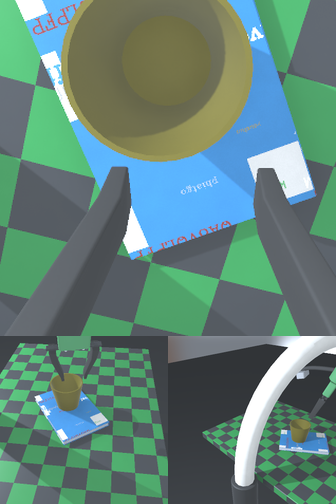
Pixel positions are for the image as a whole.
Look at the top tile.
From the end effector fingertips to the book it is 0.12 m.
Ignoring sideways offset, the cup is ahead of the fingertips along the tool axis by 0.12 m.
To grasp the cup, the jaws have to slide left.
